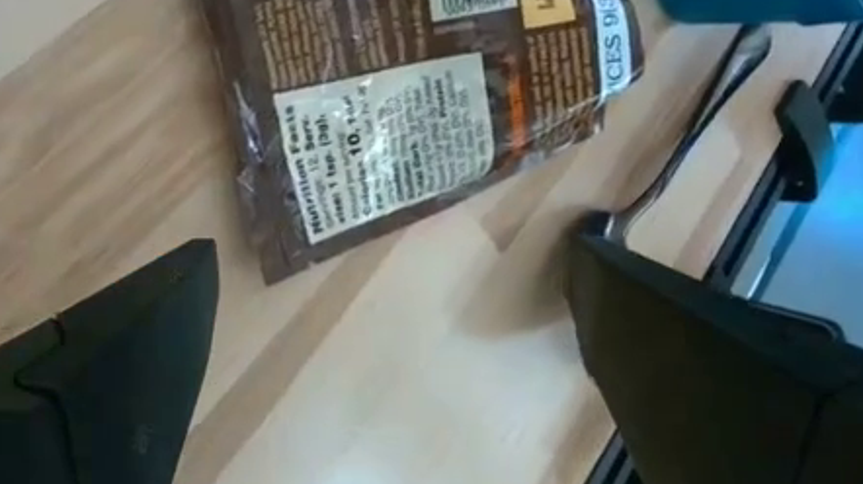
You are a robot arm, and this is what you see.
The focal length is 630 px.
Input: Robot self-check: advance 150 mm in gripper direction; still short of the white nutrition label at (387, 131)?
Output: No
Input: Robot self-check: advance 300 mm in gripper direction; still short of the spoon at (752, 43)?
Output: No
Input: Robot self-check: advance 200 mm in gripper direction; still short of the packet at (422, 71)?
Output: No
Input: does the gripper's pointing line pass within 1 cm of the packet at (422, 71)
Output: No
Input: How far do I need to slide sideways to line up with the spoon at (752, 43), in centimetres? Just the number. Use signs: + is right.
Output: 17.5
